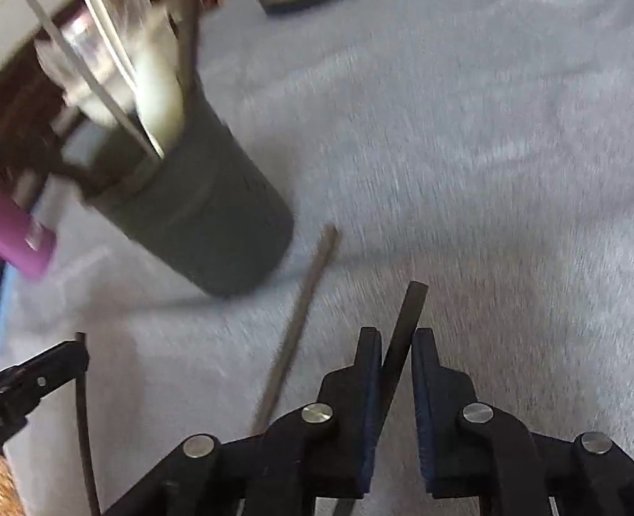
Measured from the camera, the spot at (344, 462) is 72 millimetres away.
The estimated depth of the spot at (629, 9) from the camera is 195 millimetres.
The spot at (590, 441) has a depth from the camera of 61 millimetres.
